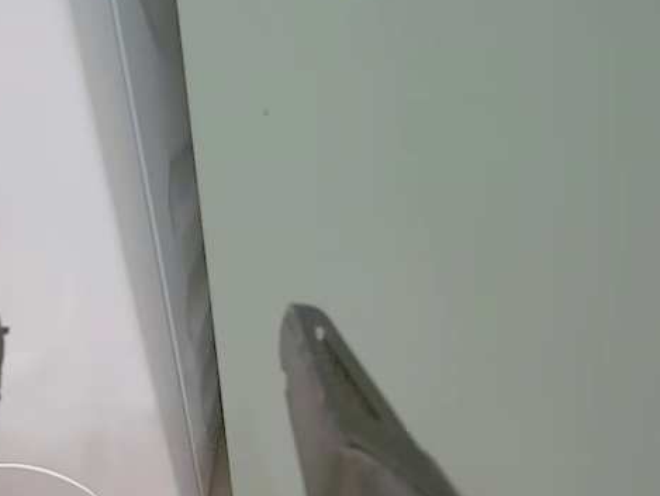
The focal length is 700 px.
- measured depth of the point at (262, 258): 330 millimetres
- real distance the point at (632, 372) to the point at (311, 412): 333 millimetres
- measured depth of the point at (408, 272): 338 millimetres
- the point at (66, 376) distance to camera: 385 millimetres
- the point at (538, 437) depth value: 420 millimetres
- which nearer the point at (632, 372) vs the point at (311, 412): the point at (311, 412)
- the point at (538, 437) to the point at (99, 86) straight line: 304 millimetres
